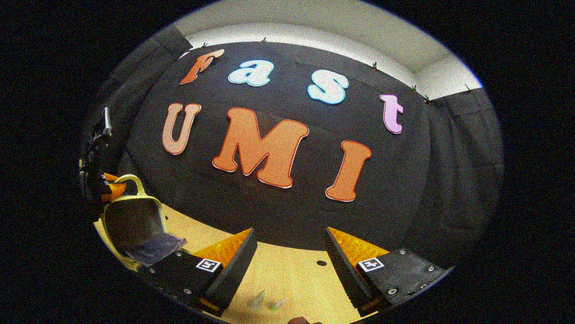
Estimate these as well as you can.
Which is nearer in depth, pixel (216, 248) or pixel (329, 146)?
The closer one is pixel (216, 248).

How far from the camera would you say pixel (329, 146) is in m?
The depth is 0.568 m.

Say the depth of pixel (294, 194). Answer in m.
0.583 m or so.

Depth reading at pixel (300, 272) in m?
Somewhere near 0.451 m.

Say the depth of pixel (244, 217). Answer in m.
Around 0.598 m.

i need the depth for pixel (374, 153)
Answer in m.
Maybe 0.584 m.

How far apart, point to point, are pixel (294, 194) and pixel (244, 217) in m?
Roughly 0.259 m.

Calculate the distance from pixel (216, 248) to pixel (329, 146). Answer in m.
Roughly 0.552 m.

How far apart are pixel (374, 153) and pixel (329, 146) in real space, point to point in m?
Somewhere around 0.234 m.

